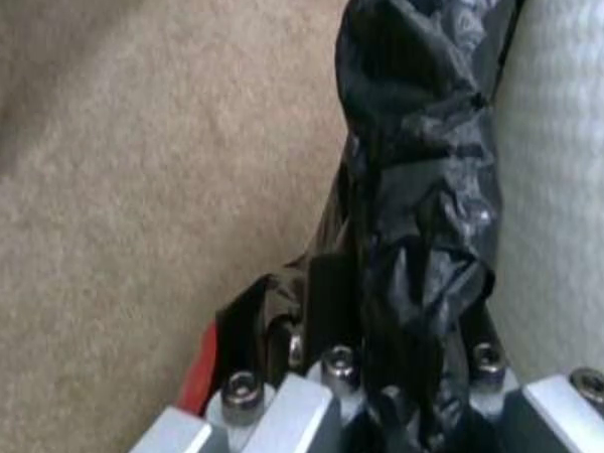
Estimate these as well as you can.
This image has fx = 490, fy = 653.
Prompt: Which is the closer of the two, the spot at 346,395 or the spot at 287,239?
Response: The spot at 346,395.

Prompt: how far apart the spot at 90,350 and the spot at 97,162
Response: 11.5 centimetres.

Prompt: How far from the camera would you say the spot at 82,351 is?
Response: 35.0 centimetres.

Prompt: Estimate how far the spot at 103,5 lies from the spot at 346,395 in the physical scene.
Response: 43.6 centimetres.

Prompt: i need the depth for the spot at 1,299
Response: 34.3 centimetres.

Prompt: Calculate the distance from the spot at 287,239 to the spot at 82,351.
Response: 17.7 centimetres.

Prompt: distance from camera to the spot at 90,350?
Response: 35.2 centimetres.

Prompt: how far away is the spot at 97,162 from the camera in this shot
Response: 40.1 centimetres.

